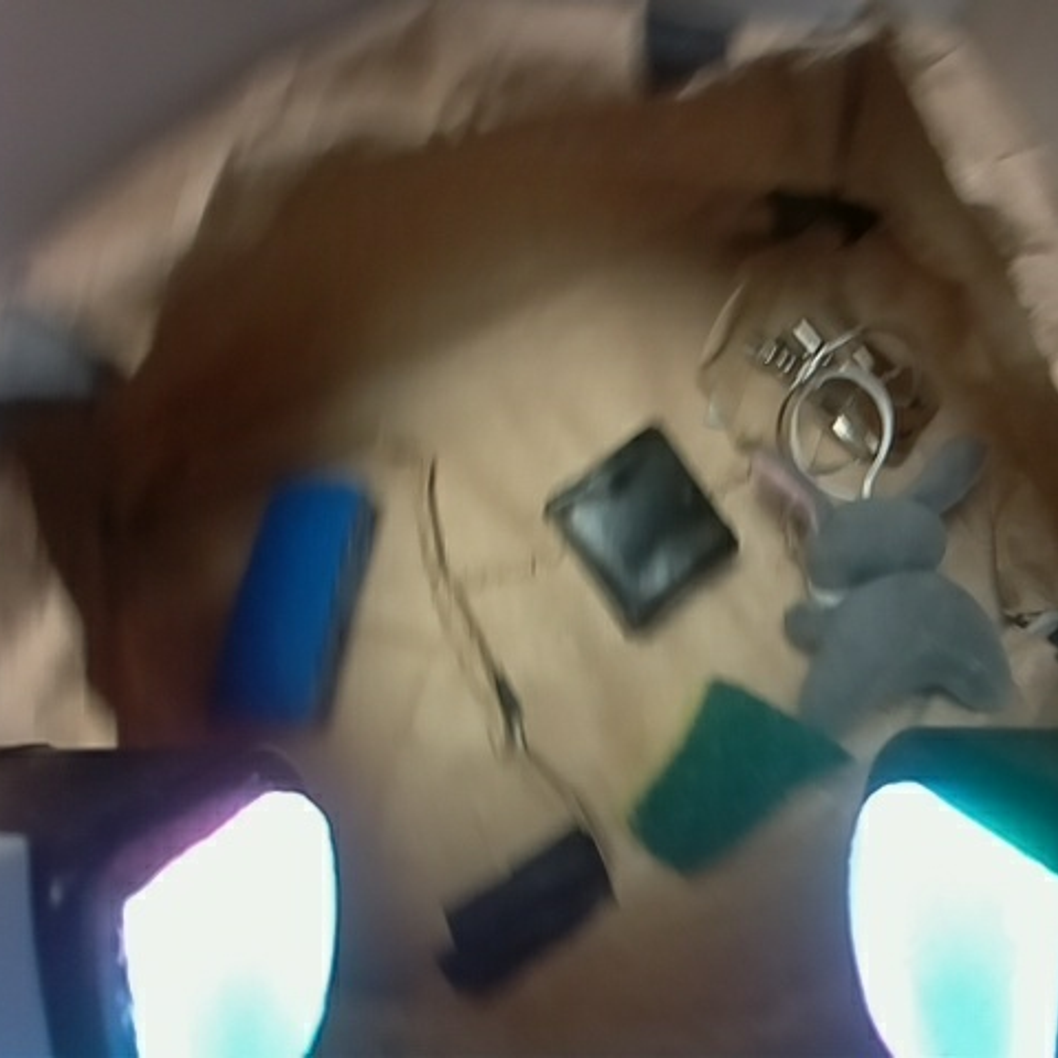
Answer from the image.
Prompt: Suppose a sheet of paper hides the photo's left half. Would most of the grey soft toy be hidden?
Response: No.

Prompt: Suppose the green sponge gets carried past the grey soft toy to its far side. Would it go right or left across the image?
Response: Right.

Prompt: If one person said the blue block at (296,596) is left of the green sponge and another said the green sponge is left of the blue block at (296,596), which claim would be right, the first claim or the second claim?
Response: The first claim.

Prompt: If a crop mistakenly cut the blue block at (296,596) out of the photo, which half was removed, right or left?
Response: Left.

